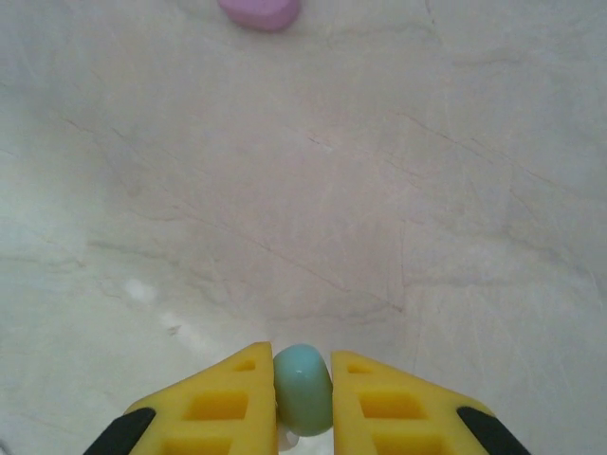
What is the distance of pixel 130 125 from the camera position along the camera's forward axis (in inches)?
11.03

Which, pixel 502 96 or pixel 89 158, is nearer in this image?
pixel 502 96

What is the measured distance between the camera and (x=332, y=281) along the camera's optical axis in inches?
9.79

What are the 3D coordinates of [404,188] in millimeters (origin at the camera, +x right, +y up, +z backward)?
(69, 27, -243)

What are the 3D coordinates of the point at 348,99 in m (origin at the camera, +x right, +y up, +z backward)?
(0.033, 0.088, -0.252)

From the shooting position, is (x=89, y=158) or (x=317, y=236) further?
(x=89, y=158)

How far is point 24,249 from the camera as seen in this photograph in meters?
0.292

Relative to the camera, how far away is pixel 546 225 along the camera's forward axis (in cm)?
22.7

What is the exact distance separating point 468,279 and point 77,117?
1.014 ft

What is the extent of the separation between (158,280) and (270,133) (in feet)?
0.437

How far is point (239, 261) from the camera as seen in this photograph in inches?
10.26

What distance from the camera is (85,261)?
282mm

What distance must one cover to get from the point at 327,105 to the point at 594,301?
0.205 metres

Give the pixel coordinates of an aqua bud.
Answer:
(303, 389)

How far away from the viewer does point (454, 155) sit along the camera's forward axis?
0.238 meters

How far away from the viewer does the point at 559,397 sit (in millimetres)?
222

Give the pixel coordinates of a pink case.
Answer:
(259, 11)

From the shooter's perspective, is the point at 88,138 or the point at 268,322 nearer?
the point at 268,322

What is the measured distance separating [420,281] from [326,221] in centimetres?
7.2
